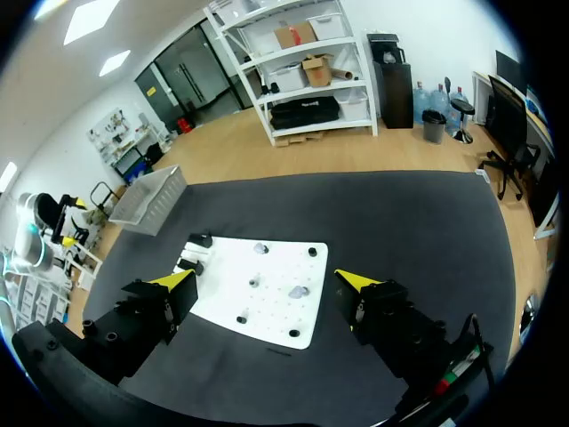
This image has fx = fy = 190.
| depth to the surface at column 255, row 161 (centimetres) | 202 |
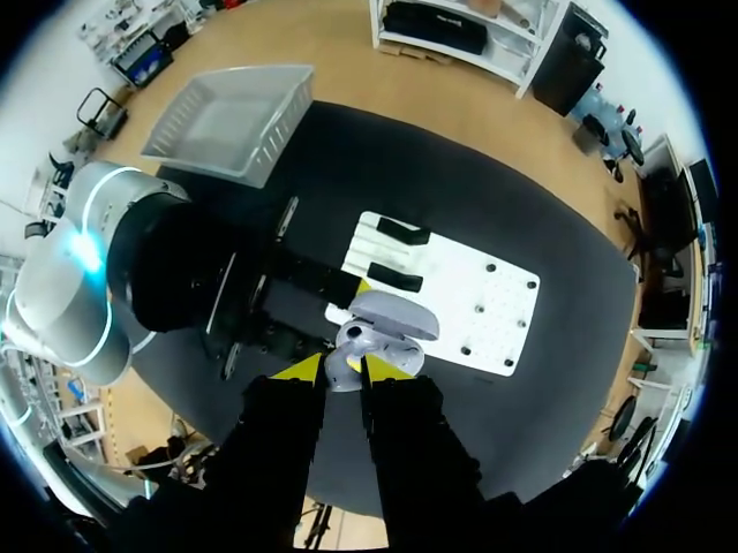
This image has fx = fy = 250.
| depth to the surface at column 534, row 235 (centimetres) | 32 |
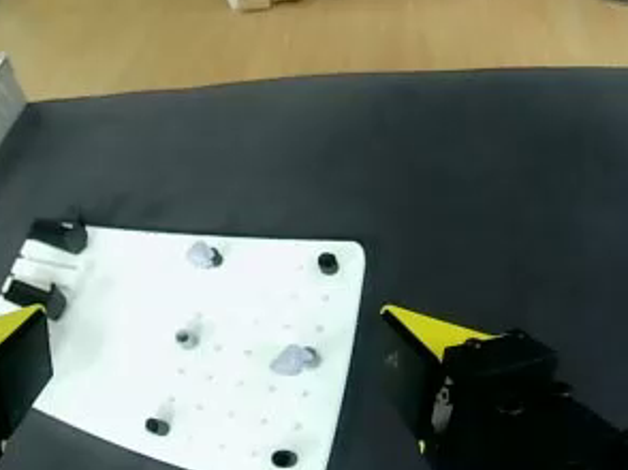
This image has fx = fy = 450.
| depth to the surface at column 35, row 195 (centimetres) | 40 |
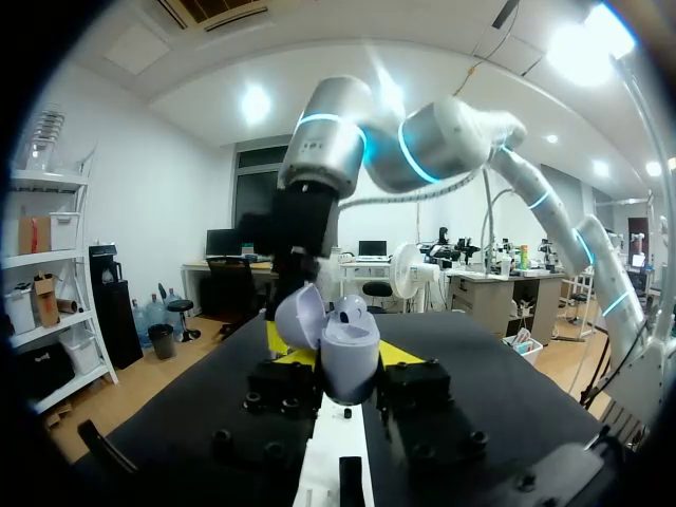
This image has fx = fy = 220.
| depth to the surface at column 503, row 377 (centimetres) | 28 |
